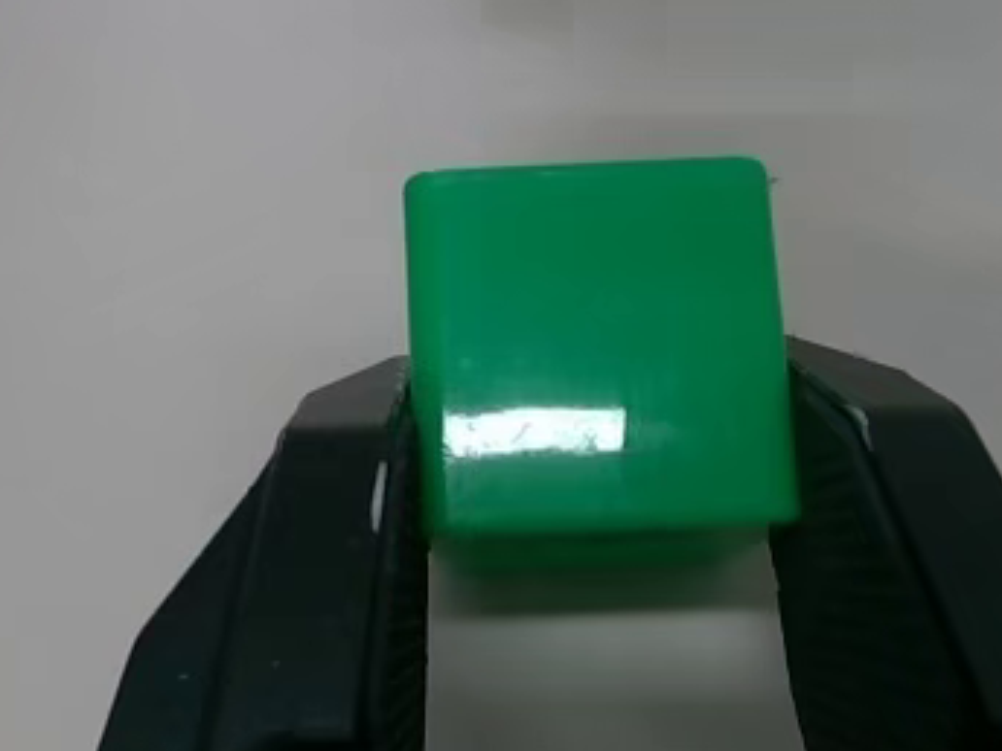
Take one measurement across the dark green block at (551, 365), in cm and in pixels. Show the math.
Real size ≈ 2.8 cm
Edge pixels: (413, 375), (785, 349)
Size in pixels = √((785 - 413)² + (375 - 349)²) = 373 px
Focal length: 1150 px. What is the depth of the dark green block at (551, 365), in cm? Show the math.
Depth = focal length × real size / size in pixels = 1150 × 2.8 / 373 = 8.6 cm
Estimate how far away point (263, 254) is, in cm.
11.7
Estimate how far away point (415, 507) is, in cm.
8.1
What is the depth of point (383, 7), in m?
0.130
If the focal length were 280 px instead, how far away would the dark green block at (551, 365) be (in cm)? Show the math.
Depth = focal length × real size / size in pixels = 280 × 2.8 / 373 = 2.1 cm
